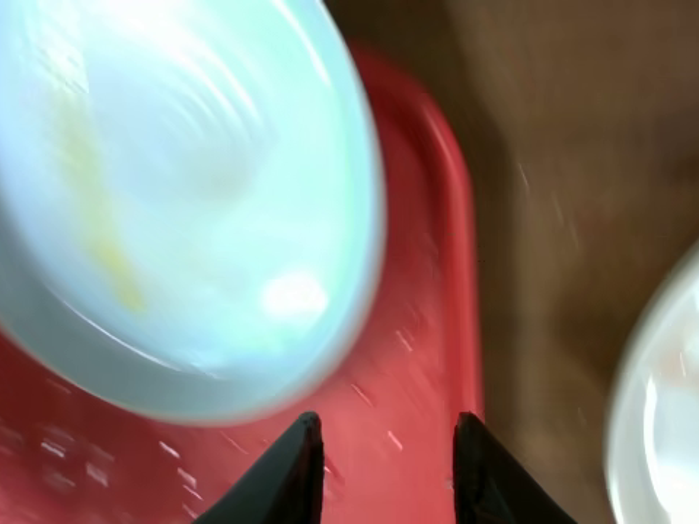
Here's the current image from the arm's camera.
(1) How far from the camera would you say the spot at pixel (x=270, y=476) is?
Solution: 0.067m.
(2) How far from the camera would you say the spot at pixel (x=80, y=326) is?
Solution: 0.225m.
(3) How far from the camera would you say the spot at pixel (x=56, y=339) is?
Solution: 0.228m.
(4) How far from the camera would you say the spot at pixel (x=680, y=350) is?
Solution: 0.134m.
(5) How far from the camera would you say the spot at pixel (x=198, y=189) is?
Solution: 0.190m.
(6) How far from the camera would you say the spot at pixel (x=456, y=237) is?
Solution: 0.157m.
